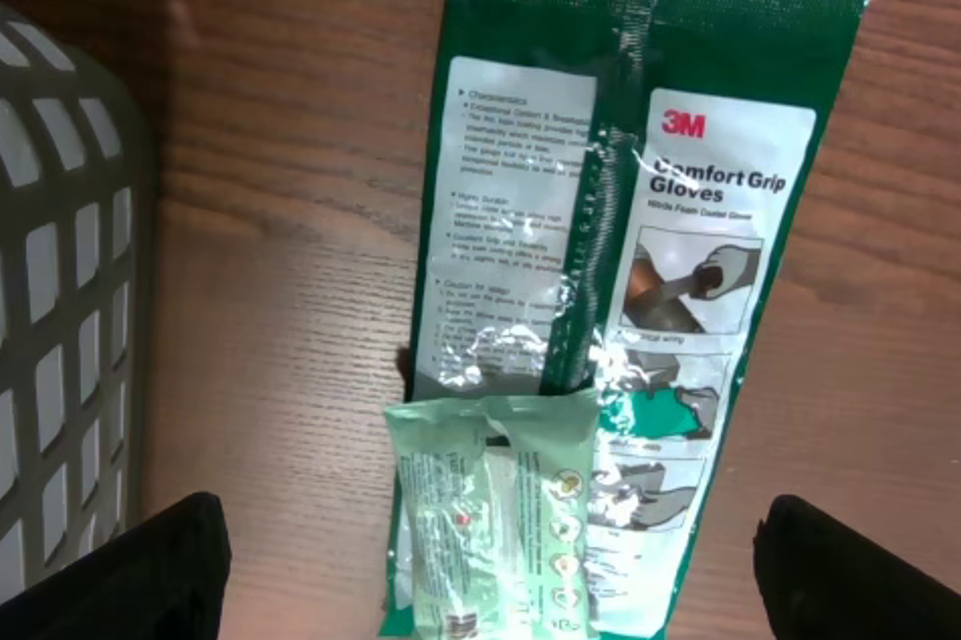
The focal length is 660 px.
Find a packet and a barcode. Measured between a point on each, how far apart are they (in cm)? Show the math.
Packet: pixel (493, 451), depth ~ 25.0 cm
Barcode: pixel (463, 622), depth ~ 27.7 cm
Gap across the image ~ 8.0 cm
Depth gap = 27.7 - 25.0 = 2.7 cm
Total distance = sqrt(gap across the image**2 + depth gap**2) = sqrt(8.0**2 + 2.7**2) = 8.4 cm
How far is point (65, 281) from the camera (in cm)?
16.6
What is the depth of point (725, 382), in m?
0.26
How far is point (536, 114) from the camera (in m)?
0.23
